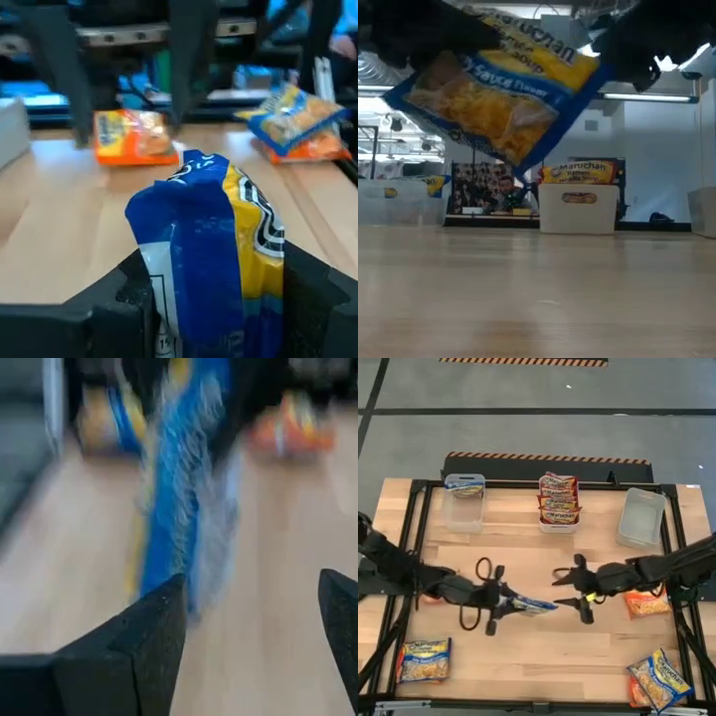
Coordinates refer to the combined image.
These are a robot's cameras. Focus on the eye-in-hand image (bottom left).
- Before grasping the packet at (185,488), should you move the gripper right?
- no
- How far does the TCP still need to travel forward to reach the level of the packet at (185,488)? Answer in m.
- 0.048 metres
